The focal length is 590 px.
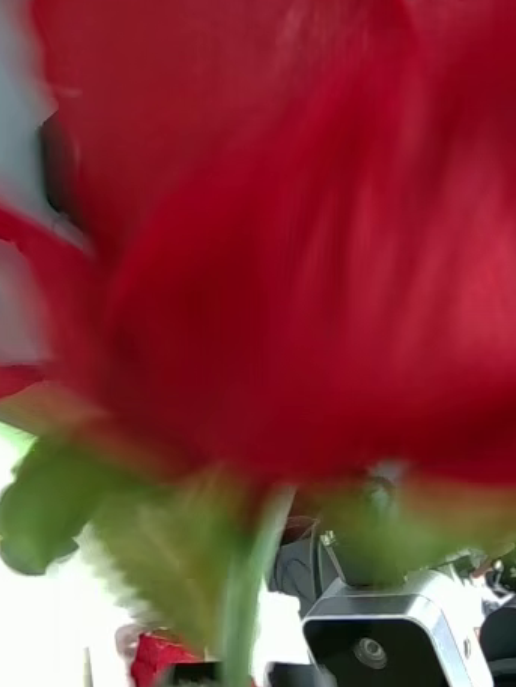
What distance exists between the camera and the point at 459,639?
151 mm

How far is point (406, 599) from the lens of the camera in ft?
0.494

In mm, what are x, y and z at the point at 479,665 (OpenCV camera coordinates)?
(61, 88, 155)

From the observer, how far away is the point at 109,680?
1.658 feet

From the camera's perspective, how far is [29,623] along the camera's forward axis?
509mm

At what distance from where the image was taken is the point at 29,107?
2764mm

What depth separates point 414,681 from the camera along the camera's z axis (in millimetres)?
147

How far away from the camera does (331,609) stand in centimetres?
16.2

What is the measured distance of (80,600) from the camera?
576 millimetres

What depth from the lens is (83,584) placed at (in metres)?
0.591

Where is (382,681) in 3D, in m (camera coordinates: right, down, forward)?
(0.034, 0.092, 0.153)

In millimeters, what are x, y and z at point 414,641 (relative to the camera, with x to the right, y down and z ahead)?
(40, 76, 144)
